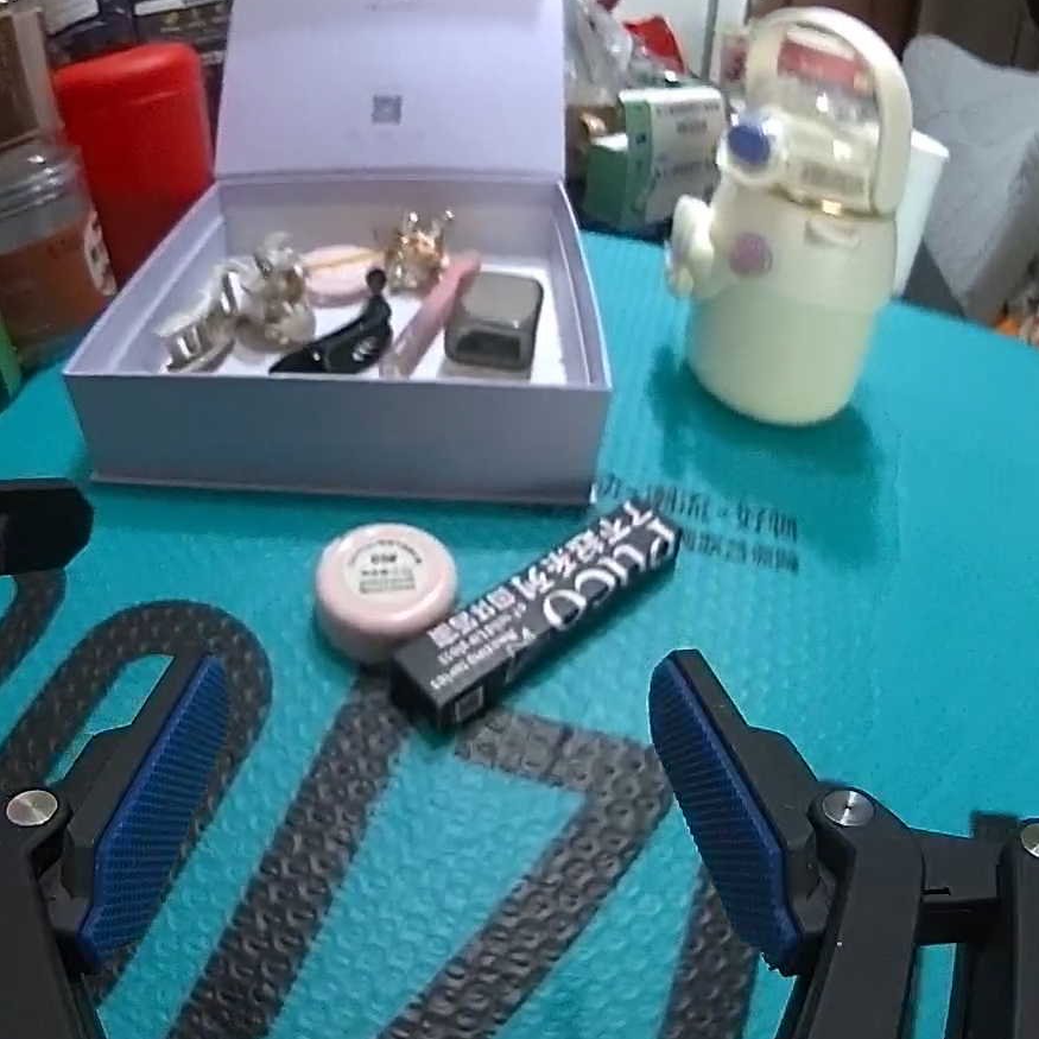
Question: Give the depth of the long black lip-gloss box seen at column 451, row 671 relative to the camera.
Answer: around 21.5 cm

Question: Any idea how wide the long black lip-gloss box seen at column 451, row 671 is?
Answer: around 2.9 cm

